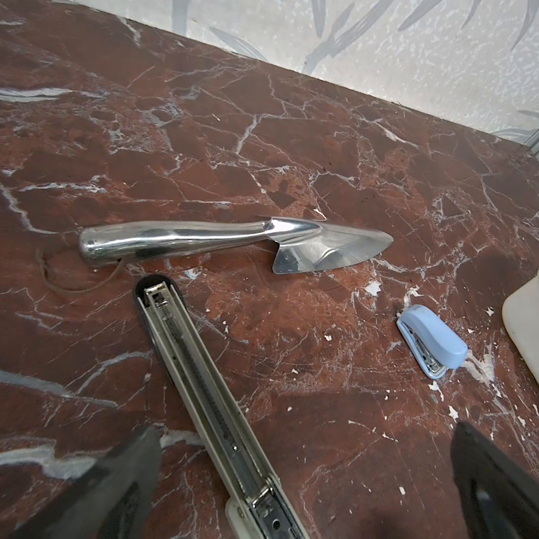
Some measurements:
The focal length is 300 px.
(1) Does a band rising from the image's bottom edge touch the blue mini stapler at (432,340) before it touches the shiny metal trowel?
a. yes
b. no
Solution: a
(2) A graduated filter darkens the photo progressively toward its top edge. Which of the long beige stapler at (196,373) or the shiny metal trowel gets darkened more?
a. the long beige stapler
b. the shiny metal trowel
Solution: b
(3) Would tapping the blue mini stapler at (432,340) from the right move it closer to the middle of the image?
a. yes
b. no
Solution: a
(4) If this photo were printed on clear film and viewed from the front, would the shiny metal trowel be on the right or left of the blue mini stapler at (432,340)?
a. right
b. left
Solution: b
